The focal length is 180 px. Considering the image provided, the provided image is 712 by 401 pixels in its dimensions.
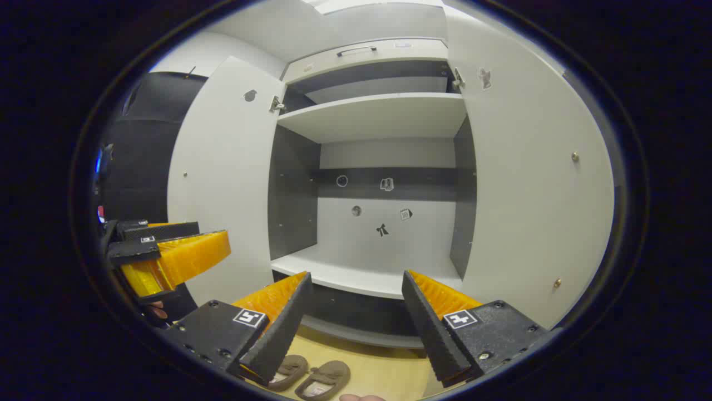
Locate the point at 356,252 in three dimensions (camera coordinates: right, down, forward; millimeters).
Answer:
(-9, 191, 626)

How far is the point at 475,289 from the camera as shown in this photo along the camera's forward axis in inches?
8.13

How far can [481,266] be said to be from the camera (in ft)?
0.691

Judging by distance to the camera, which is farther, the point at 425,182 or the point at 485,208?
the point at 425,182

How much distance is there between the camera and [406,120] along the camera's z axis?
400 millimetres

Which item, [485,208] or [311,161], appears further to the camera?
[311,161]

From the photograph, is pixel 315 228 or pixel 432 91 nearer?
pixel 432 91

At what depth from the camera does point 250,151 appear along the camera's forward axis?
34.8cm

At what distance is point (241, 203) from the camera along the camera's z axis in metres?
0.339

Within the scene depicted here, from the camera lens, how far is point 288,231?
515mm

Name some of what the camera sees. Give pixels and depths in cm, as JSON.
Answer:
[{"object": "white shoe cabinet", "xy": [384, 112], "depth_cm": 36.8}]

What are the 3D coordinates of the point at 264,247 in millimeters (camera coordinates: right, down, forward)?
(-242, 123, 403)

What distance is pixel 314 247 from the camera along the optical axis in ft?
2.048

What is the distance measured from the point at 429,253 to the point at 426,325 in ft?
1.670

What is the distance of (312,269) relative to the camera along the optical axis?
1.345 feet

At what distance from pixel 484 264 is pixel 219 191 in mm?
495

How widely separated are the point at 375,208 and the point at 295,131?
1.284ft

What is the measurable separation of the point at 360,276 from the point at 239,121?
0.500m
